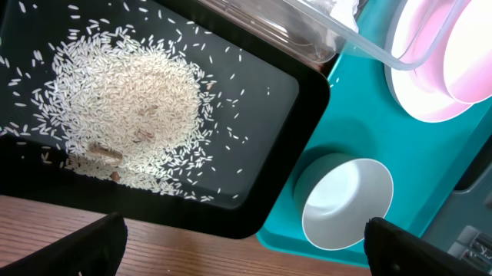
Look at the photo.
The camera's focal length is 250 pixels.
Prompt: Right or left: which way to slide the gripper toward the black tray near <280, 113>?
Response: right

Prompt: how much left or right till im lined up with the bowl near <344, 186>
(in inches)
Response: right 5.0

Prompt: Give the along-axis distance from the fingertip plane to the bowl near <344, 186>. (in inches) Just the number.
Response: 7.7

Prompt: Give me the range from the camera to the black tray near <280, 113>. (in inches) Just the number.
Response: 10.7

